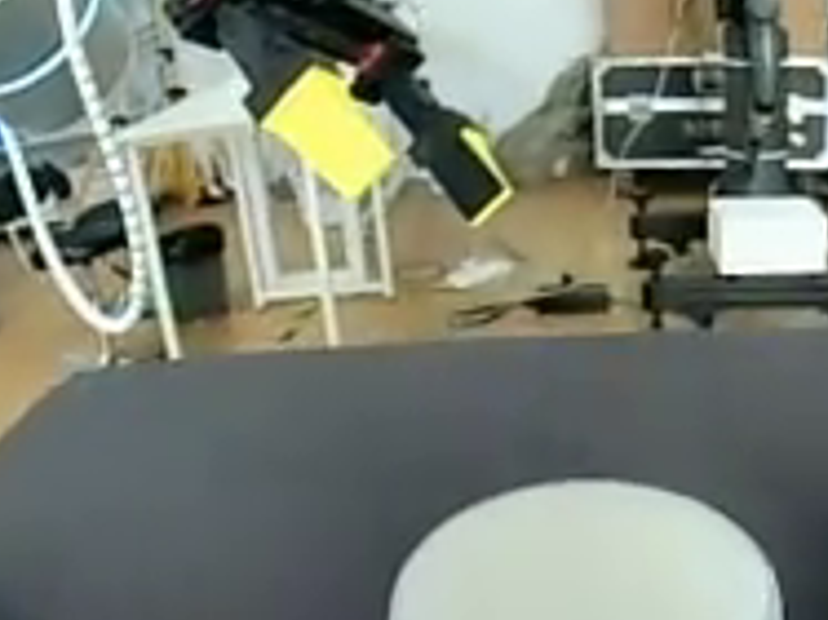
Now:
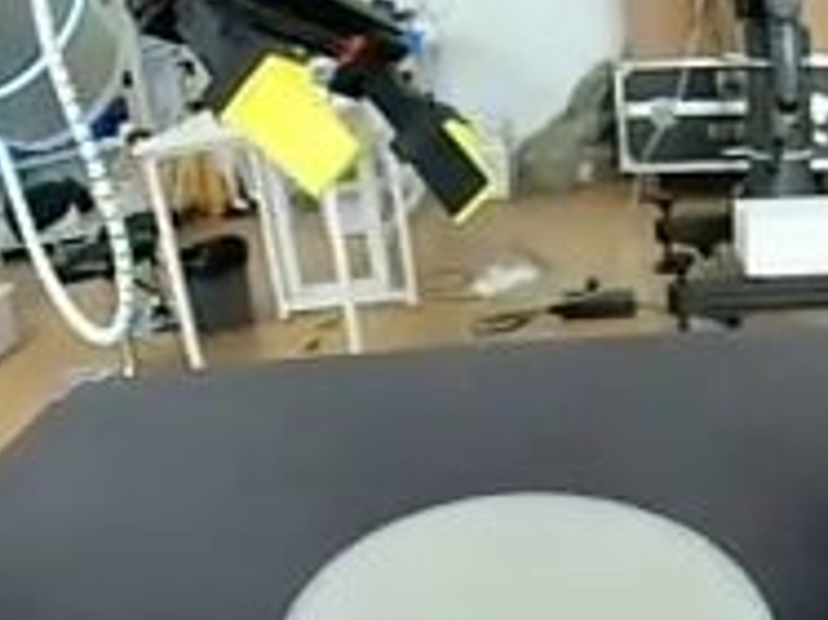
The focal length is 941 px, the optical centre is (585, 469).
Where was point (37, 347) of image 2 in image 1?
[11, 333]
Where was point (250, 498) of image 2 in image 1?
[254, 486]
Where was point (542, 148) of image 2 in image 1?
[518, 142]
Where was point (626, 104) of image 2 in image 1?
[603, 100]
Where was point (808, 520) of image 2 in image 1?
[790, 516]
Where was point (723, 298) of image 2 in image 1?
[697, 296]
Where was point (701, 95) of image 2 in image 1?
[679, 93]
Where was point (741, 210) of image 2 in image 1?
[716, 208]
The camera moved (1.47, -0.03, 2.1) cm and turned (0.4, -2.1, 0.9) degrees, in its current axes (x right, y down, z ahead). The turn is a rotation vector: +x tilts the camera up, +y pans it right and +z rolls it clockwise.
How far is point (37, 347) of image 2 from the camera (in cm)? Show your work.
Same point in image 1: (11, 333)
Lens distortion: too large to triangulate
Depth by eye ≈ 281.7 cm
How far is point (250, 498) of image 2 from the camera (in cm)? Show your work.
Same point in image 1: (254, 486)
Lens distortion: too large to triangulate
Depth by eye ≈ 46.8 cm
